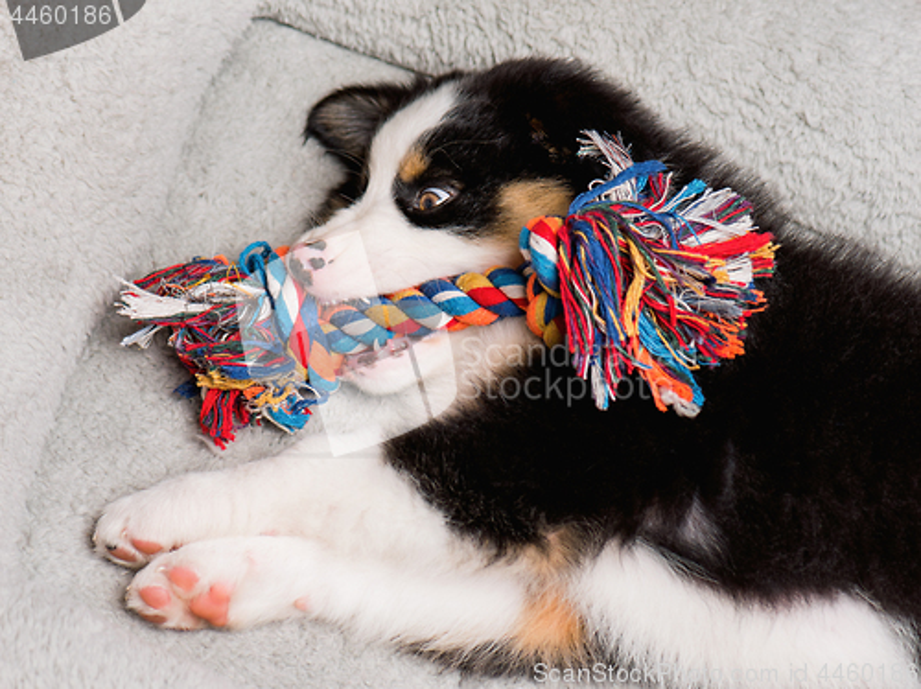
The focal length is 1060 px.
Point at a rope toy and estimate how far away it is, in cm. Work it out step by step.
Location: (566, 293)
Edges: (124, 343), (770, 260)
Apparent size = sqrt((770 - 124)^2 + (343 - 260)^2) = 651 px
Actual size: about 22.0 cm
Depth = focal length * actual size / apparent size = 1060 * 22.0 / 651 = 35.8 cm
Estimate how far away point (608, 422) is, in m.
0.343
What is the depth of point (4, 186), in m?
0.382
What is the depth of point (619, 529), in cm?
33.8
